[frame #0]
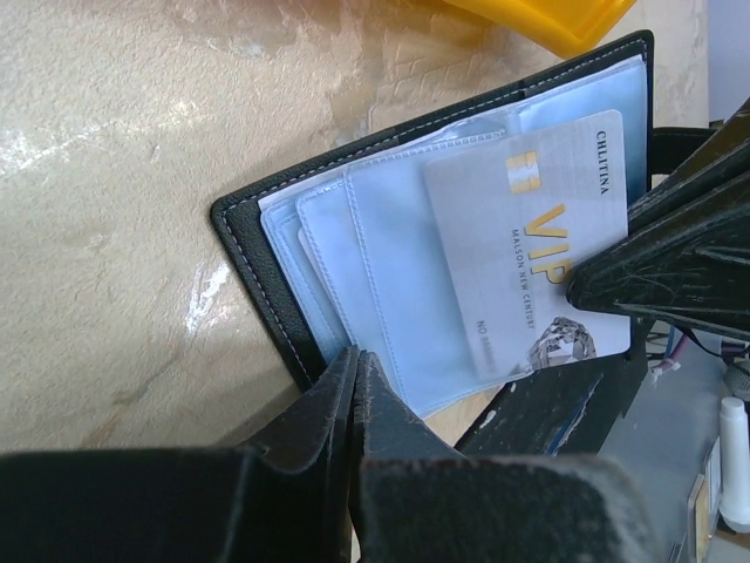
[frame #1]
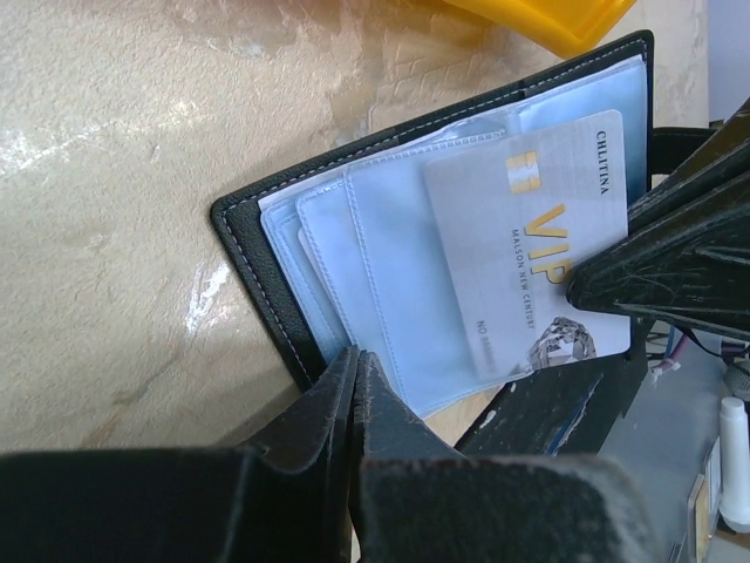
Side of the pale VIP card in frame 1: right.
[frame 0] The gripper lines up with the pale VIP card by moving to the right.
